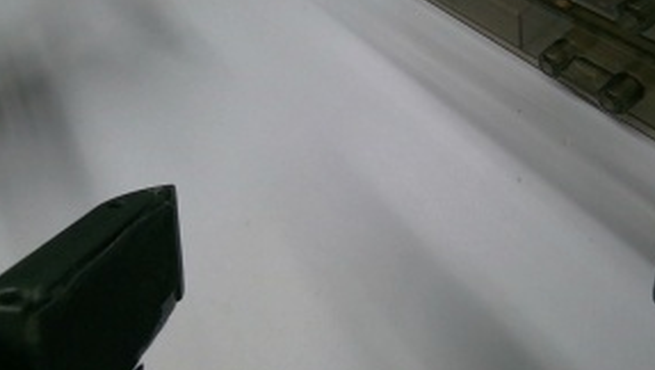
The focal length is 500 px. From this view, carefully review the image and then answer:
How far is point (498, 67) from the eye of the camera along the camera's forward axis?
0.19 metres

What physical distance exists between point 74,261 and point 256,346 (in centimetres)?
11.6

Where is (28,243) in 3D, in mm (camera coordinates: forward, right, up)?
(240, -137, -26)

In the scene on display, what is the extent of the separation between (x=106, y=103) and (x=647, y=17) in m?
0.25

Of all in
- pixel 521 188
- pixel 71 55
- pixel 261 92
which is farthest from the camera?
pixel 71 55

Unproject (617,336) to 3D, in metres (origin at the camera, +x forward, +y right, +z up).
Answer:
(0.133, 0.081, -0.042)

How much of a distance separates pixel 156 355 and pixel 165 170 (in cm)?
8.4

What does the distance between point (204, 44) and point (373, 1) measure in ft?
0.31

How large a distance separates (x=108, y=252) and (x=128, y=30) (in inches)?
10.79

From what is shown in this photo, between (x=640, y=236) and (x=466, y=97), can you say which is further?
(x=466, y=97)

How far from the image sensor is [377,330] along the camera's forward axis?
0.16 m

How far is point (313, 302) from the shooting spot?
17.2cm

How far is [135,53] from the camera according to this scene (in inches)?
11.45

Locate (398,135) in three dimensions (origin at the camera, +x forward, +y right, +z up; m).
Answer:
(0.195, 0.028, 0.020)

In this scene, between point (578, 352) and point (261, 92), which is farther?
point (261, 92)

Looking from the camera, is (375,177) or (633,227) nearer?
(633,227)

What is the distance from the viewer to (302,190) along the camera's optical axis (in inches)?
7.80

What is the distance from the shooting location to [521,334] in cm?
14.2

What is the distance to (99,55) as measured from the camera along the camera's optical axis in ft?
0.99

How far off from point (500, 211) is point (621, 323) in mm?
49

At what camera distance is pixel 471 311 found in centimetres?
15.1

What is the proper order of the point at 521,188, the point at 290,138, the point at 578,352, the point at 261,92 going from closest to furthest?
the point at 578,352
the point at 521,188
the point at 290,138
the point at 261,92

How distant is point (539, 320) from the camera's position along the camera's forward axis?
14.2 cm
